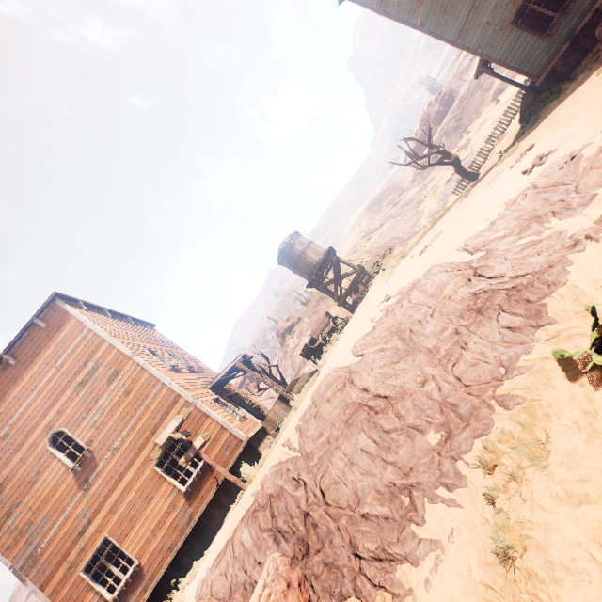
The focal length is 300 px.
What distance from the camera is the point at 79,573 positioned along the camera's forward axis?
34.2ft

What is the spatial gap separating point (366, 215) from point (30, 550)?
63465mm

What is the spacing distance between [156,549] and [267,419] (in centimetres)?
598

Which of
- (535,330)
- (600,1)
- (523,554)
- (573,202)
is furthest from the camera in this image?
(600,1)

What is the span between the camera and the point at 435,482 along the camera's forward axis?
4258 mm

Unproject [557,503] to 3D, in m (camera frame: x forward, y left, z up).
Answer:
(2.86, -2.44, -1.93)

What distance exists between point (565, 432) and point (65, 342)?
614 inches

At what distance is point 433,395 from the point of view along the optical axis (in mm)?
4895

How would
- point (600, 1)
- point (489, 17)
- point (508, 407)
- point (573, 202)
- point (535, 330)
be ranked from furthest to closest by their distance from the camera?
point (489, 17), point (600, 1), point (573, 202), point (535, 330), point (508, 407)

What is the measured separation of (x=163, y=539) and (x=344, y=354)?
10033 mm

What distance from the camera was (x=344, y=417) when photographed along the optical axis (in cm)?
579

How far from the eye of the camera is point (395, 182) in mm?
65375

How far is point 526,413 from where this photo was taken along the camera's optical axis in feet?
12.5

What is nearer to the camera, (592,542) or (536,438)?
(592,542)

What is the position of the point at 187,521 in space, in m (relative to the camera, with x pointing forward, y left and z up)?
(10.74, 4.05, -7.87)

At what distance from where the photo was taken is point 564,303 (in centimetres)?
418

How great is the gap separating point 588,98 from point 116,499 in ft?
61.0

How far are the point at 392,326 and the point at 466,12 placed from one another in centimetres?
1539

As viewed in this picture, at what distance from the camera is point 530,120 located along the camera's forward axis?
1538 cm

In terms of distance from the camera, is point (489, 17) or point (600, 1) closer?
point (600, 1)

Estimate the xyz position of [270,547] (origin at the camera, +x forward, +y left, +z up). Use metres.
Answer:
(5.43, 0.55, -4.45)

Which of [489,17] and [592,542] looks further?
[489,17]

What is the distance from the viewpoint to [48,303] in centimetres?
1270
